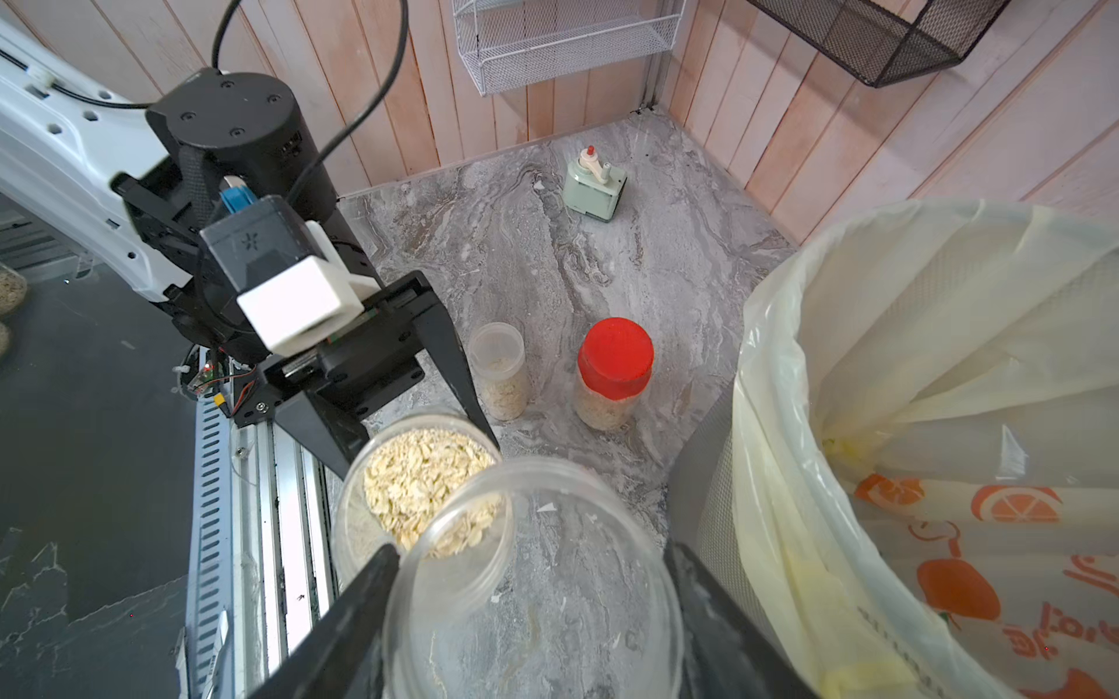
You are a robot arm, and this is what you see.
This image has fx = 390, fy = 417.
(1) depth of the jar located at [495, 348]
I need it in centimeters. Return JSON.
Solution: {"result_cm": 38.3}
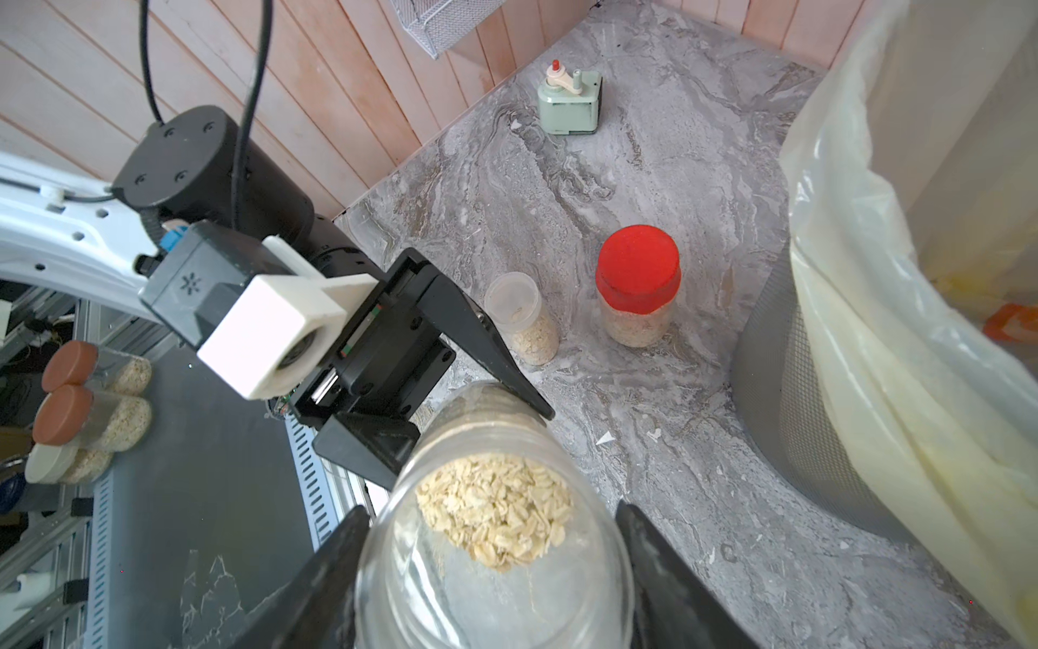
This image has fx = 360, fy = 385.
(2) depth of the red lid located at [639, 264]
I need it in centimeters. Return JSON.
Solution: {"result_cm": 30.5}
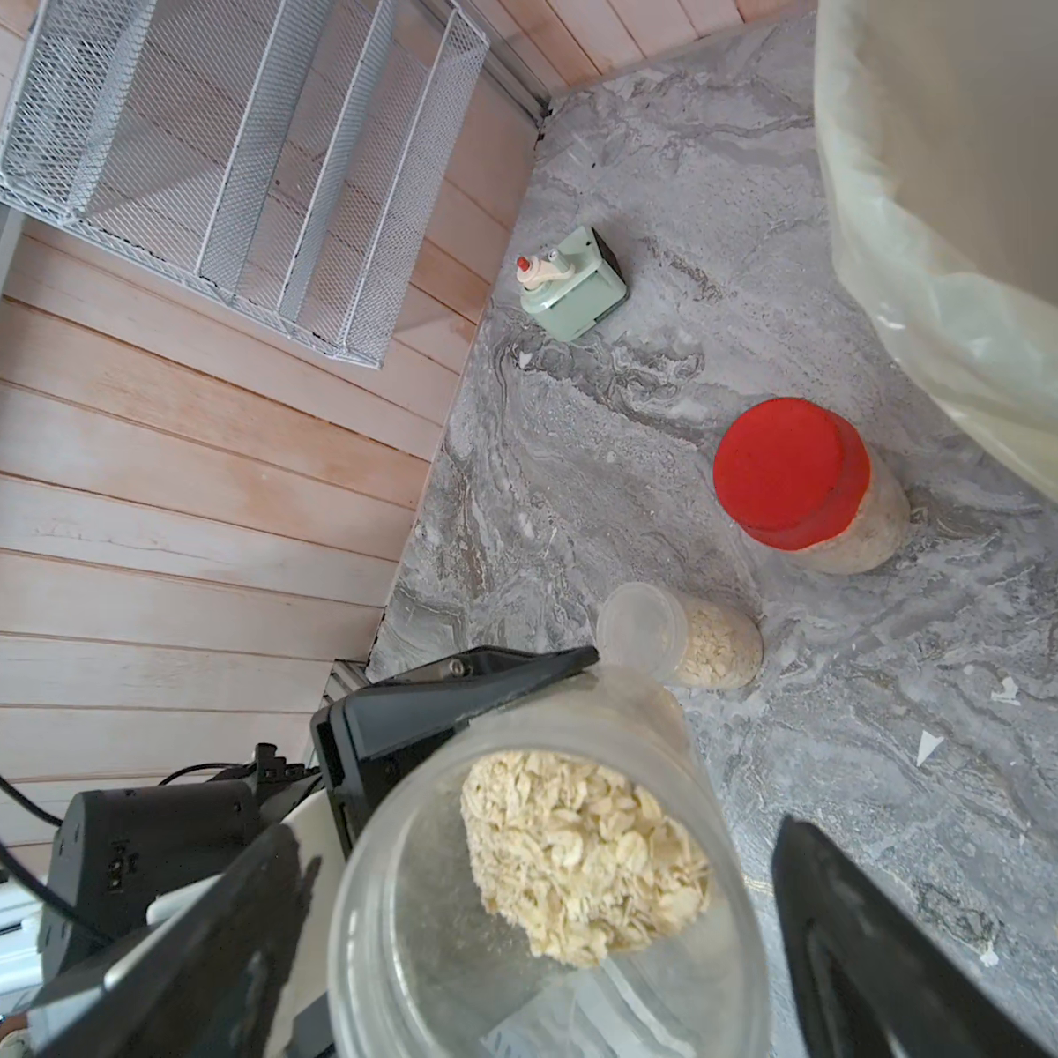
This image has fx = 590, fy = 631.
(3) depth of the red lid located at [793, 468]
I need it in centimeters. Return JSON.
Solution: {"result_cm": 28.4}
